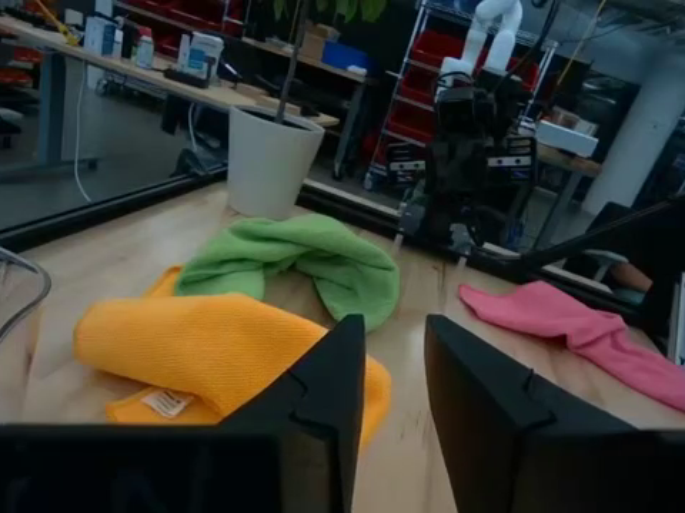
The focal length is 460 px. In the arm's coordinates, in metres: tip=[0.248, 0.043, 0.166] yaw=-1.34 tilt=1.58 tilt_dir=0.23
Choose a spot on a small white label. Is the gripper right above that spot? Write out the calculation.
Small white label: at (160, 406)
Going straight down, the gripper lands: below the picture
Error right in the picture ≈ -0.092 m
Error up in the picture ≈ 0.145 m
Picture right, in the arm's axes = (cos(yaw), sin(yaw)) = (cos(-1.34), sin(-1.34)) = (0.229, -0.973)
Picture up, in the arm's axes = (-sin(yaw), cos(yaw)) = (0.973, 0.229)
Move = error right × picture right + error up × picture up = -0.092 × (0.229, -0.973) + 0.145 × (0.973, 0.229) = (0.120, 0.123) m
New position = tip + move = (0.248, 0.043) + (0.120, 0.123) = (0.368, 0.166) m
Distance to move = √(0.120² + 0.123²) = 0.172 m
Lined up (within 0.02 m)? 0.172 ≥ 0.02, so no
